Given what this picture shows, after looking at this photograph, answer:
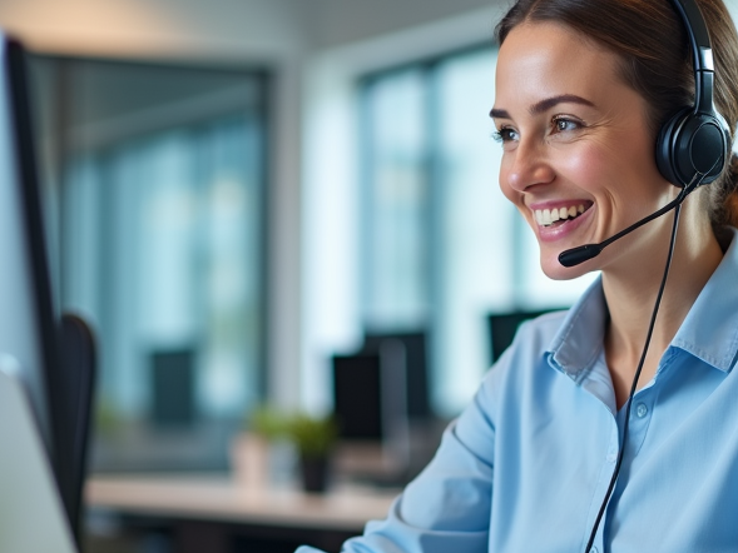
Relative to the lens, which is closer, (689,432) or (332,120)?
(689,432)

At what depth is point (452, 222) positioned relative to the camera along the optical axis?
20.9 ft

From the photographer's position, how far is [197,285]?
21.4 feet

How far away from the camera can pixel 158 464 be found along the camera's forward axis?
6311mm

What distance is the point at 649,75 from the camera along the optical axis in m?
1.36

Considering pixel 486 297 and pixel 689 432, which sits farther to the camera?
pixel 486 297

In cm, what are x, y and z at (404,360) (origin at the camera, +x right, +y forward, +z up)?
(11, 418, -26)

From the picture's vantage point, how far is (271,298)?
6.59m

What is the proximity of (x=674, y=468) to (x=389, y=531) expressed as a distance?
31cm

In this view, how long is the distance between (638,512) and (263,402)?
17.7ft

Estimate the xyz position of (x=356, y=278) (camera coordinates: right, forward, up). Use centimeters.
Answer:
(-6, 679, -1)

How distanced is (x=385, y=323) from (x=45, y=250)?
595cm

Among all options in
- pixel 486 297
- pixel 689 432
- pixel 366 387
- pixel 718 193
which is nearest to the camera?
pixel 689 432

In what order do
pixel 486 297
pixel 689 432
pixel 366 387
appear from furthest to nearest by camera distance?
pixel 486 297
pixel 366 387
pixel 689 432

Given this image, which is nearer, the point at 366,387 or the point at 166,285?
the point at 366,387

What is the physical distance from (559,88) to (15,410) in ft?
2.57

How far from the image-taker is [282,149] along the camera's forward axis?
6.61m

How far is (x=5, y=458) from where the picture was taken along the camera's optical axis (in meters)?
0.71

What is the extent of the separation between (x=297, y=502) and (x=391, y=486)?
1.34ft

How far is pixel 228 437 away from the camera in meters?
6.50

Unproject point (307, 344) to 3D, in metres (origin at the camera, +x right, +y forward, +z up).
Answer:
(-0.29, 6.55, -0.32)

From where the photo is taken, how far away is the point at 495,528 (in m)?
1.35

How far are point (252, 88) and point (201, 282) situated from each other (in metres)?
0.95
